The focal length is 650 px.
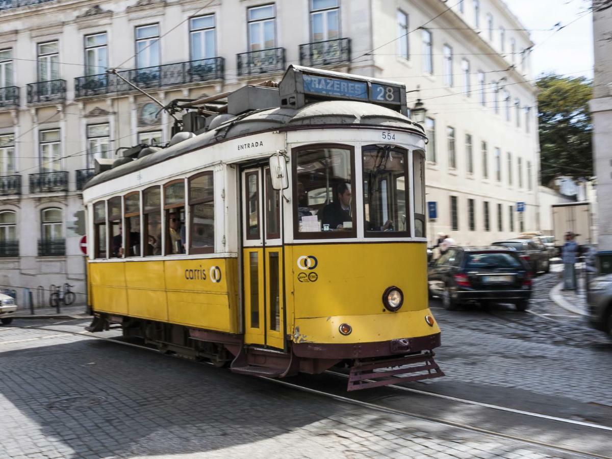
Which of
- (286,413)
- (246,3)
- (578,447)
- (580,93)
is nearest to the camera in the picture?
(578,447)

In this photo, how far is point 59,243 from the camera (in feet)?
90.9

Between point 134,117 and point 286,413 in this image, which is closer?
point 286,413

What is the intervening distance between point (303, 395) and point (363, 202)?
2.18 m

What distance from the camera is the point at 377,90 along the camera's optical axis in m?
7.90

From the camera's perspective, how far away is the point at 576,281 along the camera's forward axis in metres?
18.7

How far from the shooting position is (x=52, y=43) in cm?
2805

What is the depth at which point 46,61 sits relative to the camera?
2816cm

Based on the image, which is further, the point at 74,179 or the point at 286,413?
the point at 74,179

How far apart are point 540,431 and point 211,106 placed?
7.47 m

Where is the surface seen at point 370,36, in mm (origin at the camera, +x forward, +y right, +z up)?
(22594, 2229, 6651)

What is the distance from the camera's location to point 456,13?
2964 centimetres

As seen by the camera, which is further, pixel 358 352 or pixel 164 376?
pixel 164 376

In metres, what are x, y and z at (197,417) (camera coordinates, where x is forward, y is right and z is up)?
(6.29, -1.04, -1.81)

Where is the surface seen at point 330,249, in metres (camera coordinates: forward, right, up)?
(6.76, 0.26, -0.21)

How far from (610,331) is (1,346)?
35.3ft

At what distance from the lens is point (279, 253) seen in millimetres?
6992

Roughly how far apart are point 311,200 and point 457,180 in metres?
25.2

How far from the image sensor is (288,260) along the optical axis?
22.5ft

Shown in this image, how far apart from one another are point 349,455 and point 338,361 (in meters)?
1.65

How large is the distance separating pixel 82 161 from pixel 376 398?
77.0ft

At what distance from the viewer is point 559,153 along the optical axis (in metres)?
47.8

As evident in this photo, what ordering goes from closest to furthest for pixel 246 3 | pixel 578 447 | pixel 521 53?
pixel 578 447, pixel 521 53, pixel 246 3
